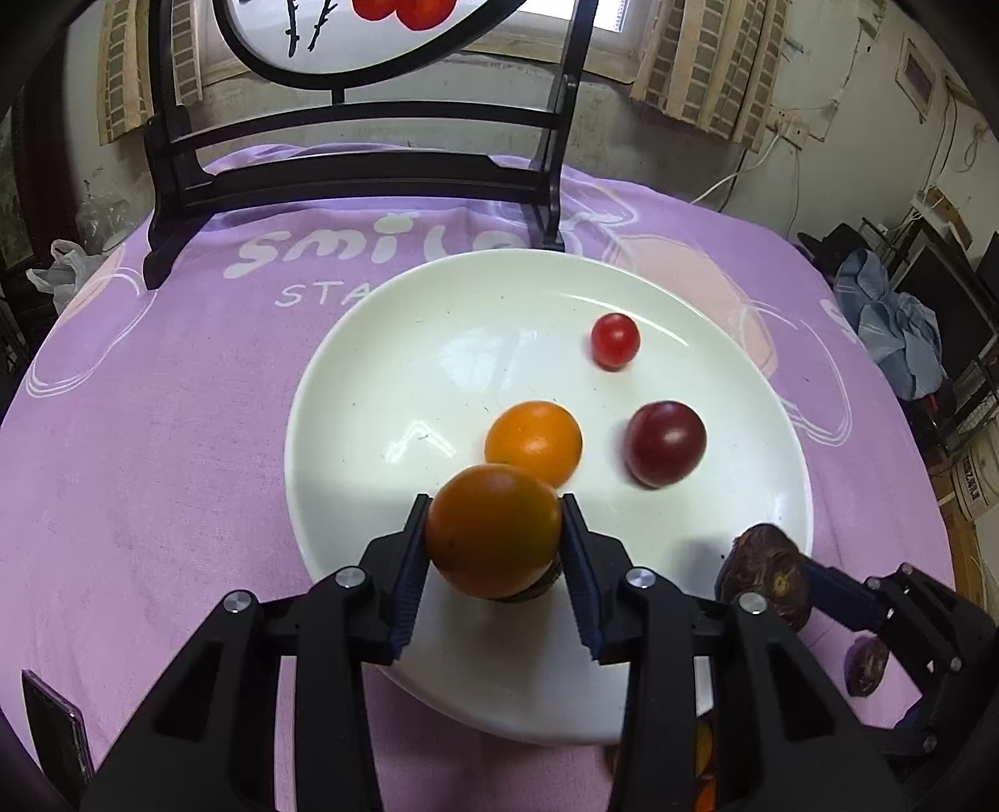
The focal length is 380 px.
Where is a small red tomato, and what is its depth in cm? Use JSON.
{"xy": [615, 340], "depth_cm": 20.1}
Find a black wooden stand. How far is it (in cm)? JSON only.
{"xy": [349, 168], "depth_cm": 25.4}
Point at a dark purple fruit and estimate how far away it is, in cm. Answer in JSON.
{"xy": [665, 443], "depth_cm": 15.1}
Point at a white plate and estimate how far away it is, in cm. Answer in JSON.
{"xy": [374, 350], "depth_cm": 18.2}
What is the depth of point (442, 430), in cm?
17.8
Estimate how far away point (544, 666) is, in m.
0.12
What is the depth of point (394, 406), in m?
0.18
